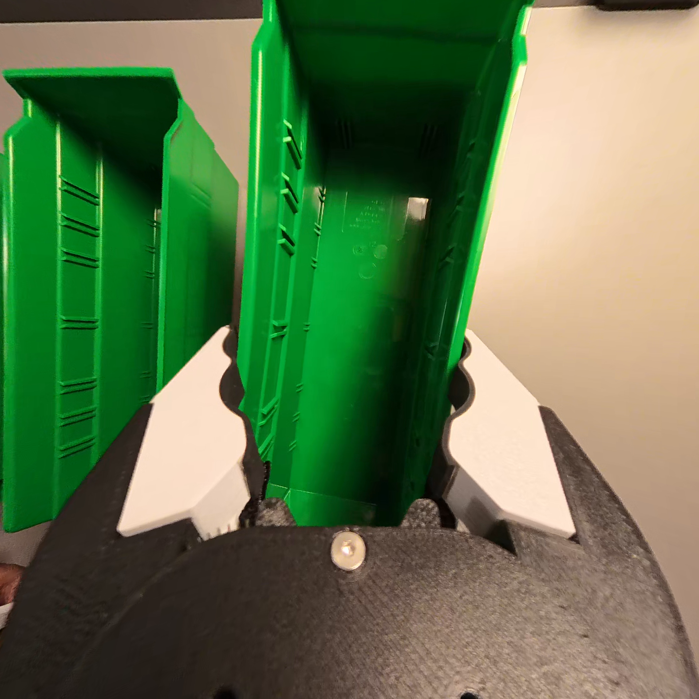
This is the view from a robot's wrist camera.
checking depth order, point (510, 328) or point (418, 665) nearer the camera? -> Point (418, 665).
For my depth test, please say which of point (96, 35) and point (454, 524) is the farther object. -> Point (96, 35).
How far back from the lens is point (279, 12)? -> 4.5 inches.
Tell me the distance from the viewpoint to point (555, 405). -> 9.6 inches.
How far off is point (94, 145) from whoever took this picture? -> 8.4 inches.
